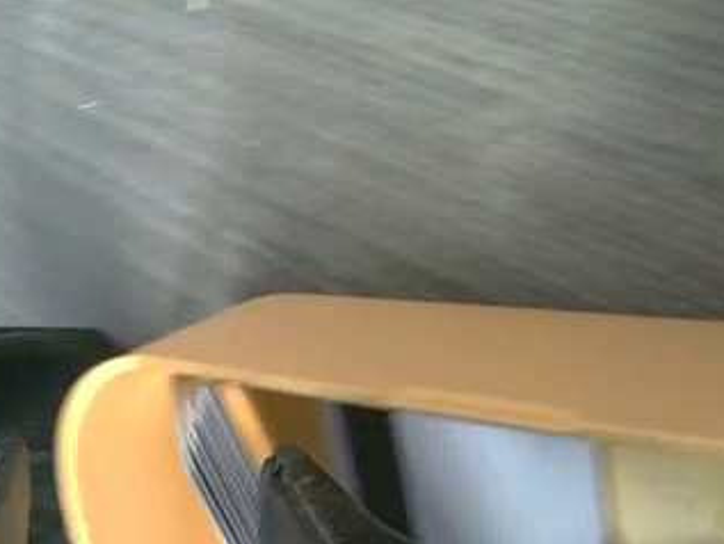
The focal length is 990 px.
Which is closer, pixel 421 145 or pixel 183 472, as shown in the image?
pixel 421 145

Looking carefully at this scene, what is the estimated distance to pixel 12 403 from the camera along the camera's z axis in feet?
0.73

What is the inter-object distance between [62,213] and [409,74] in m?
0.10

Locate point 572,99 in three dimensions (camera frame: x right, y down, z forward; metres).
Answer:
(0.028, -0.024, 0.149)

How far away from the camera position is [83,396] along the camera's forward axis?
16.8 cm

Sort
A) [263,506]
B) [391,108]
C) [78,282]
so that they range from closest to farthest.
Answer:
[263,506] → [391,108] → [78,282]

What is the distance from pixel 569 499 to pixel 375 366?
3.1cm

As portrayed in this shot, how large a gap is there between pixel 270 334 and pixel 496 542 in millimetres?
47

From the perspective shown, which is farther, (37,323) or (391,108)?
(37,323)

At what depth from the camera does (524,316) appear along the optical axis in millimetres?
156

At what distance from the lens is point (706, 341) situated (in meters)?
0.14

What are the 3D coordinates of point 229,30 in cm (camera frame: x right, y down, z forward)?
(-2.5, -4.4, 18.3)

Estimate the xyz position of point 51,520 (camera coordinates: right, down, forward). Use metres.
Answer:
(-0.065, 0.052, 0.198)

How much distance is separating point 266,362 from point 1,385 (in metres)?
0.10

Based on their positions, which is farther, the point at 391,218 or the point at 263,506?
the point at 391,218

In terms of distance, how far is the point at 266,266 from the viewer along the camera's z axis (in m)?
0.20

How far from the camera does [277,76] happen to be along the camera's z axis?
0.18 metres

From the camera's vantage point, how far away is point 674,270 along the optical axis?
5.82 inches

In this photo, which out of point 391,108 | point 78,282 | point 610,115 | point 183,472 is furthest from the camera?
point 78,282

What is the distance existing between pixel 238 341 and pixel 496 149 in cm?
4.9

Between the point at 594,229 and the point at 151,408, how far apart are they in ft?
0.27

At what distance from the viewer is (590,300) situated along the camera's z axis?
156mm

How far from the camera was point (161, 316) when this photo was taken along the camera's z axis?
21.9 cm
